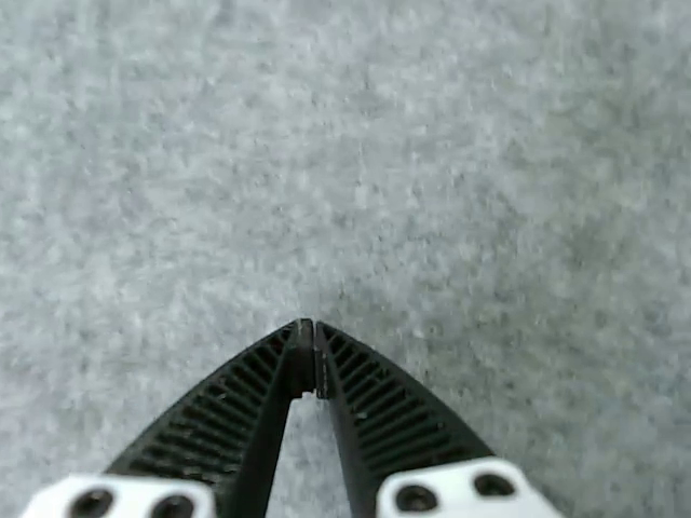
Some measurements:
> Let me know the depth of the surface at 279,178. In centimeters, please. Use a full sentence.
The surface at 279,178 appears at a camera distance of 12.1cm.
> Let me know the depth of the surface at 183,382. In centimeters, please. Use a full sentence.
The surface at 183,382 appears at a camera distance of 11.8cm.
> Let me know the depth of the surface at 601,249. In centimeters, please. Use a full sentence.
The surface at 601,249 appears at a camera distance of 11.4cm.
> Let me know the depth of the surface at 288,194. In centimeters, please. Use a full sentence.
The surface at 288,194 appears at a camera distance of 12.1cm.
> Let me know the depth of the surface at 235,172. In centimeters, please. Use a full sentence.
The surface at 235,172 appears at a camera distance of 12.3cm.
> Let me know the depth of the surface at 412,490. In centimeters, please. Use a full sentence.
The surface at 412,490 appears at a camera distance of 7.2cm.
